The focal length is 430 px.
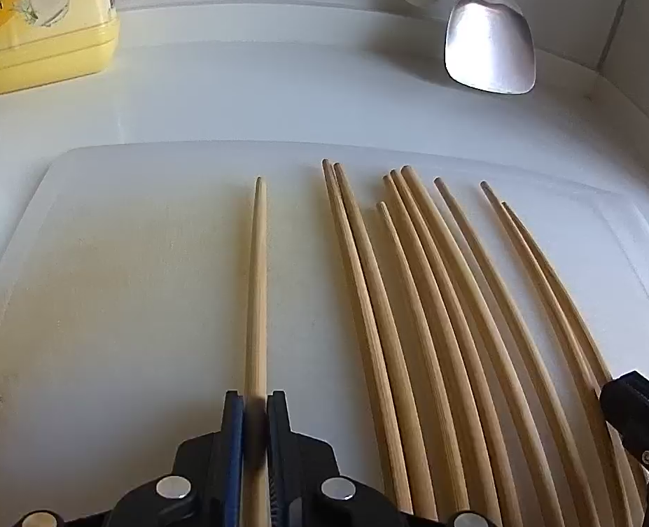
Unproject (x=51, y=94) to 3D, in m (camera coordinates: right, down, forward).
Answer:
(-0.212, -0.143, 0.276)

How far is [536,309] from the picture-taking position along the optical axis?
17.6cm

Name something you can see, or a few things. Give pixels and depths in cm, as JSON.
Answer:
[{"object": "lone chopstick", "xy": [255, 285], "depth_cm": 15.8}, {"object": "cutting board", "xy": [113, 264], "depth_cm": 15.9}]

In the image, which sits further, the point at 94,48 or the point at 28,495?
the point at 94,48

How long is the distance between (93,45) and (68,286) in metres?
0.24

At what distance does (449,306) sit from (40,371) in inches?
6.06

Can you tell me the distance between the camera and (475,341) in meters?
0.15

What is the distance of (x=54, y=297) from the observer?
144 millimetres

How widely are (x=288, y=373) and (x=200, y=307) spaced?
0.134ft

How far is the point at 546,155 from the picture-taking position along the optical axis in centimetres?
30.0

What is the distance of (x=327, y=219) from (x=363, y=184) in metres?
0.03

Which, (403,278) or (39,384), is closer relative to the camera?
(39,384)

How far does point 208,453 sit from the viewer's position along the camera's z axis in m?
0.08

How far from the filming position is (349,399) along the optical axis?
136 mm

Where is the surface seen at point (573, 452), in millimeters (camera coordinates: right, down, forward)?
(94, 65, 127)

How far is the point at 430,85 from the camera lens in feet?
1.13

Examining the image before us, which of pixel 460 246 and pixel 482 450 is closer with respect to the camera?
pixel 482 450

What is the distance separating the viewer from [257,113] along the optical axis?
0.27 m
